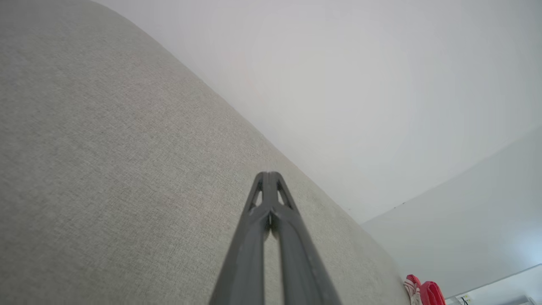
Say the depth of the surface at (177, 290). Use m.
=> 0.161
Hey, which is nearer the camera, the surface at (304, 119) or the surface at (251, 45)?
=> surface at (251, 45)
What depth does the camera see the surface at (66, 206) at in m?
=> 0.143
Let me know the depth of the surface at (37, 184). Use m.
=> 0.138
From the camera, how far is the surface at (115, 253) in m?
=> 0.148
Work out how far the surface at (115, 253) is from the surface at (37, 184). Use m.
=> 0.073
